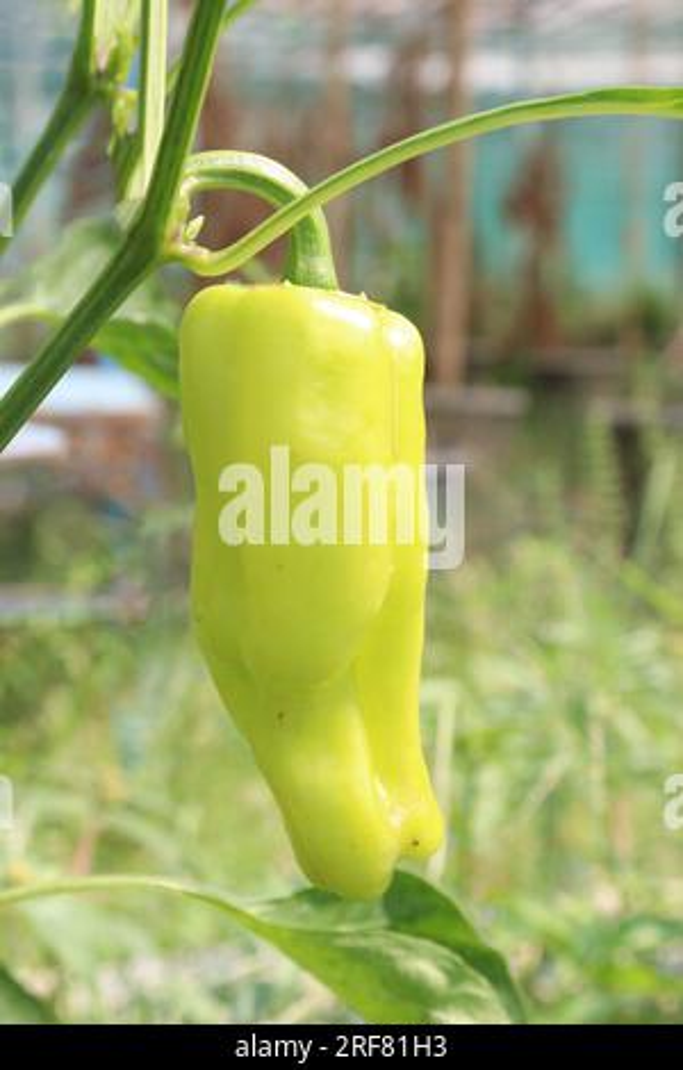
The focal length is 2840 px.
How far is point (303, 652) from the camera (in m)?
0.52
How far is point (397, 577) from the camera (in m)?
0.53
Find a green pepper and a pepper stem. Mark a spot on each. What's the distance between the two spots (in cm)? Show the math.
Green pepper: pixel (310, 590), depth: about 51.1 cm
Pepper stem: pixel (269, 190), depth: about 50.1 cm
Gap in the image plane: about 7.1 cm
Depth gap = 51.1 - 50.1 = 1.0 cm
Total distance = sqrt(gap in the image plane^2 + depth gap^2) = sqrt(7.1^2 + 1.0^2) = 7.2 cm
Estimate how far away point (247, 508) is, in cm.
50.4
